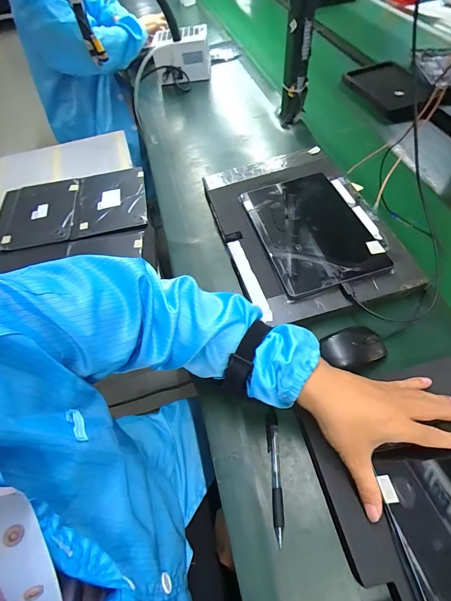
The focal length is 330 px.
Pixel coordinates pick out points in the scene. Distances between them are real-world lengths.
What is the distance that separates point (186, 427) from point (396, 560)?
1.237 feet

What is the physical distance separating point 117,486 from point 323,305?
1.133 ft

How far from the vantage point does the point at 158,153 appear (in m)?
0.798

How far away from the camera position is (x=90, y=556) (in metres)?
0.253

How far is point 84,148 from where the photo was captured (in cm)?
104.1

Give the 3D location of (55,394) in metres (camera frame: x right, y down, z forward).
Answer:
(-0.139, 0.077, 0.267)

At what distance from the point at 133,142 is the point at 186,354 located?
114.7 cm

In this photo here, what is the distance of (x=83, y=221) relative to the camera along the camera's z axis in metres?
0.791

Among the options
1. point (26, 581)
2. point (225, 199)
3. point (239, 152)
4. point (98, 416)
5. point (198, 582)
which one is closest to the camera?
point (26, 581)

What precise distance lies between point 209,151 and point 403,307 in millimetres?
561

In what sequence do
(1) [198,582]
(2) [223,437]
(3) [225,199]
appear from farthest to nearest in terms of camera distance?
(3) [225,199] → (1) [198,582] → (2) [223,437]

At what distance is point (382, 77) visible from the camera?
2.956 feet

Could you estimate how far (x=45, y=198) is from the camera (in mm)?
857

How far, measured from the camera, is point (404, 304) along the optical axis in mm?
499

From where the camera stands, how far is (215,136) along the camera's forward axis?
2.606 ft

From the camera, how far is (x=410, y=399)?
352 mm

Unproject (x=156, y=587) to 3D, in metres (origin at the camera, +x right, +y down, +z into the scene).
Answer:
(-0.072, 0.300, 0.341)

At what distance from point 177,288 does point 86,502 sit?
0.223m

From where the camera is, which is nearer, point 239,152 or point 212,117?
point 239,152

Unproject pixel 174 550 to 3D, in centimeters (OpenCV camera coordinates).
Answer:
(-6.3, 30.8, 40.1)

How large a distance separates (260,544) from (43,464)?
24.7 centimetres

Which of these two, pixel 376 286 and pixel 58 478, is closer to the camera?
pixel 58 478

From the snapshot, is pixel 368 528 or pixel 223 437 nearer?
pixel 368 528
